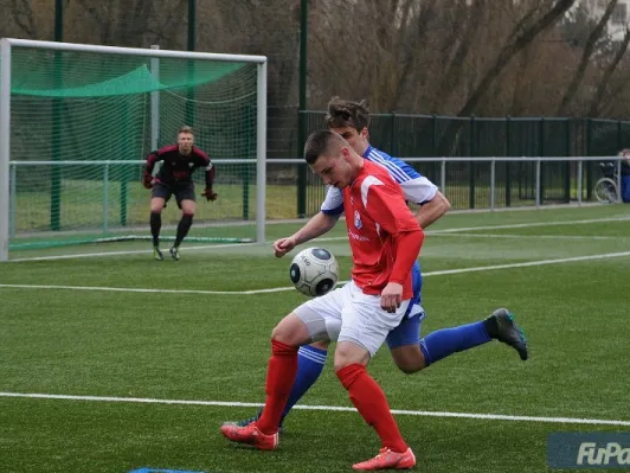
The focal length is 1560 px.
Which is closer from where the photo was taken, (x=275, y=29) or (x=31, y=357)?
(x=31, y=357)

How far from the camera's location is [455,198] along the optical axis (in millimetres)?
35019

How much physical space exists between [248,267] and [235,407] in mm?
9963

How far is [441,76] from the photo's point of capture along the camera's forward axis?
4802cm

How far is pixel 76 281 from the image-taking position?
662 inches

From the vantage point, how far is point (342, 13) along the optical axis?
44.3 m

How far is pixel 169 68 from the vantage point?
23.0 m

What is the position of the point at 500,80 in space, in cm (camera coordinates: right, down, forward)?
(587, -495, 4929)

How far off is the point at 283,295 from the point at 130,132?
30.6 ft

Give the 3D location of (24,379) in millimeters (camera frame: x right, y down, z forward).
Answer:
(-1829, 901, 9804)

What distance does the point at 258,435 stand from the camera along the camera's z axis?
296 inches

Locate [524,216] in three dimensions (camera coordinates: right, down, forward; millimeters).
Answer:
(4312, -415, 32109)

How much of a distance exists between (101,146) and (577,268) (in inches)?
342

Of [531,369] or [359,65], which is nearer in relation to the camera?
[531,369]

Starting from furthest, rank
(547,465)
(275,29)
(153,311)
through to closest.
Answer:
(275,29) > (153,311) > (547,465)

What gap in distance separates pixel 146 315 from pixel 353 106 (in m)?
6.10

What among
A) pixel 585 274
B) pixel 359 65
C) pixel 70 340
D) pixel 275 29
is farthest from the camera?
pixel 359 65

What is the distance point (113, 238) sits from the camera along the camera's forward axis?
2323cm

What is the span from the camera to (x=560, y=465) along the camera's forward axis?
707cm

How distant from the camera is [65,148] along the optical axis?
24.2 metres

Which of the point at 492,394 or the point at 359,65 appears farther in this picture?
the point at 359,65

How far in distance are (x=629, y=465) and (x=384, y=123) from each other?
27.2 metres

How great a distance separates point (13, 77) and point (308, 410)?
13.7 metres
